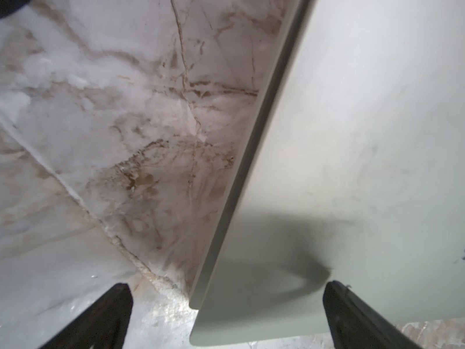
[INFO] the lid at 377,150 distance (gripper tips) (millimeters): 83
